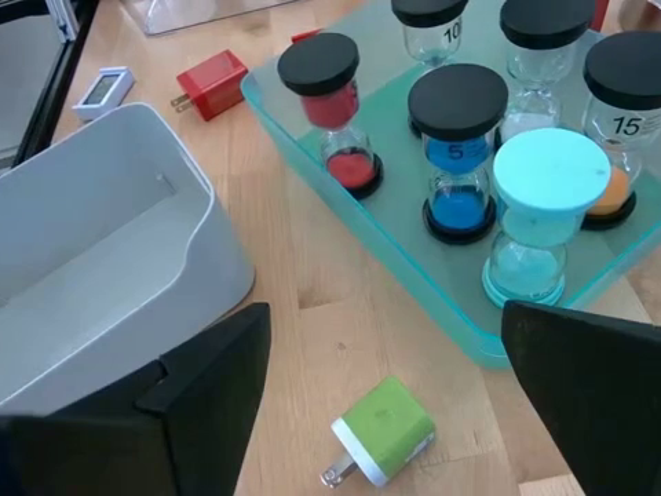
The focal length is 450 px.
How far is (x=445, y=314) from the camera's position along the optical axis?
0.216 meters

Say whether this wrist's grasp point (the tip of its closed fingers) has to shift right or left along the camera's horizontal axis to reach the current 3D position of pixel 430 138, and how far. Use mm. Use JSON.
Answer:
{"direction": "right", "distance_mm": 34}

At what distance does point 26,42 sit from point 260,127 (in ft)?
1.397

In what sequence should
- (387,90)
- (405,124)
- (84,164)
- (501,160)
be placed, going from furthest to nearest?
1. (387,90)
2. (405,124)
3. (84,164)
4. (501,160)

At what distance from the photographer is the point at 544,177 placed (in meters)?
0.173

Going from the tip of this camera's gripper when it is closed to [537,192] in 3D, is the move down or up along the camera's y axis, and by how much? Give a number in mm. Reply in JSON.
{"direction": "up", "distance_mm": 40}

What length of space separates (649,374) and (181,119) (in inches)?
16.76

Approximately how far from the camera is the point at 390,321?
0.262 meters

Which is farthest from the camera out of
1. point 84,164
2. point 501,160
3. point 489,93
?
point 84,164

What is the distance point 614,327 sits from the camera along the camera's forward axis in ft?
0.242

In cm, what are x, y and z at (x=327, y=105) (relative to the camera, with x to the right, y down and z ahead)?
(-0.2, -8.1, 25.3)

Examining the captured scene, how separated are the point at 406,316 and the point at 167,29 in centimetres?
44.9

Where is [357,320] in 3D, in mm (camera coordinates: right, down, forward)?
(16, 43, 267)

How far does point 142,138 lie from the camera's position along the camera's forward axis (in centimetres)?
31.9

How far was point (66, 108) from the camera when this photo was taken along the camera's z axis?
1.596 ft

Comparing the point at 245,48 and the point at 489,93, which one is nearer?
the point at 489,93

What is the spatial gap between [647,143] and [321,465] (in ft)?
0.750

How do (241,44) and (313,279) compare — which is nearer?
(313,279)

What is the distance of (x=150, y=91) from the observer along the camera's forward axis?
1.498 feet

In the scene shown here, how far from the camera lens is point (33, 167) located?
296 millimetres

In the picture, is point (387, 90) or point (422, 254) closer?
point (422, 254)

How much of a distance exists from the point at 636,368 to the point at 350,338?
205mm

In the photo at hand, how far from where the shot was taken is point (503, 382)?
22.8 centimetres

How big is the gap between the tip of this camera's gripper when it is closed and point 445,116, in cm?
12.7

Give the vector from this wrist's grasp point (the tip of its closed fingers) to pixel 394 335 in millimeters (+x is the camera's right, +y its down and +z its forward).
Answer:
(21, 32, 148)

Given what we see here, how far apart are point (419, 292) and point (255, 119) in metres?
0.235

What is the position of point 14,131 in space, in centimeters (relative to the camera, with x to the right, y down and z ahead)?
(-32.9, -12.2, 47.9)
